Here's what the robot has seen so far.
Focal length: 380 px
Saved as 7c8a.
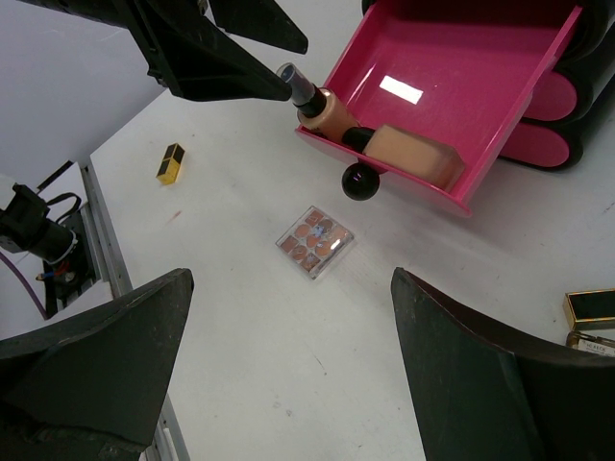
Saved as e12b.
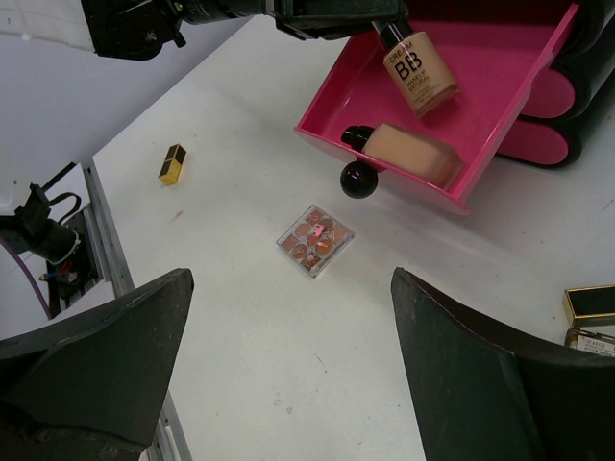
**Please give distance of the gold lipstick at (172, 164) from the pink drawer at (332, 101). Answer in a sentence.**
Taking depth into account, the gold lipstick at (172, 164) and the pink drawer at (332, 101) are 0.374 m apart.

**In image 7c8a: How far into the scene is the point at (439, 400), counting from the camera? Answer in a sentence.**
The distance from the camera to the point at (439, 400) is 0.100 m.

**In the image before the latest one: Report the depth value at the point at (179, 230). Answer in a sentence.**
The point at (179, 230) appears at a camera distance of 0.557 m.

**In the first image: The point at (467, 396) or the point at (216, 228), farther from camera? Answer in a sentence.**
Given the point at (467, 396) and the point at (216, 228), the farther one from the lens is the point at (216, 228).

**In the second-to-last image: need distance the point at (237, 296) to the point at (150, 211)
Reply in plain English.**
Straight-line distance, the point at (237, 296) to the point at (150, 211): 0.275 m.

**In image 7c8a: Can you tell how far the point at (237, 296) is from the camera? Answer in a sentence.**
Seen from the camera, the point at (237, 296) lies at a depth of 0.441 m.

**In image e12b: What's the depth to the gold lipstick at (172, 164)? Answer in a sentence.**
The gold lipstick at (172, 164) has a depth from the camera of 0.632 m.

